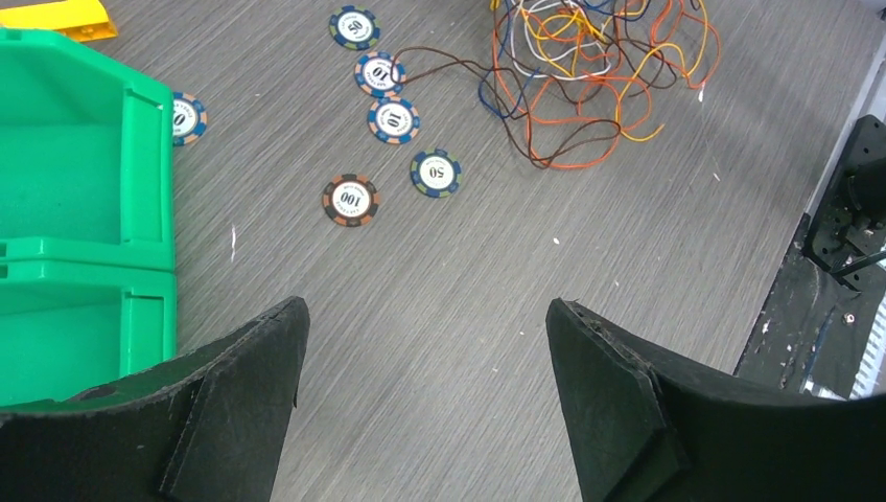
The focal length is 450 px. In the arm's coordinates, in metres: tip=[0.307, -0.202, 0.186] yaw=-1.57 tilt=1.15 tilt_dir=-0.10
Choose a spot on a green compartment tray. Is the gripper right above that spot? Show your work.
Green compartment tray: at (84, 109)
Going straight down, the gripper lands at: (382, 343)
Offset right in the image ≈ -0.195 m
Offset up in the image ≈ 0.138 m
Image right, in the arm's axes = (cos(yaw), sin(yaw)) = (cos(-1.57), sin(-1.57)) = (0.001, -1.000)
Image up, in the arm's axes = (-sin(yaw), cos(yaw)) = (1.000, 0.001)
Move = offset right × image right + offset up × image up = -0.195 × (0.001, -1.000) + 0.138 × (1.000, 0.001) = (0.138, 0.195) m
Goal = tip + move = (0.307, -0.202) + (0.138, 0.195) = (0.445, -0.007) m
Distance to move = √(0.138² + 0.195²) = 0.239 m
Lined up (within 0.02 m)? 0.239 ≥ 0.02, so no
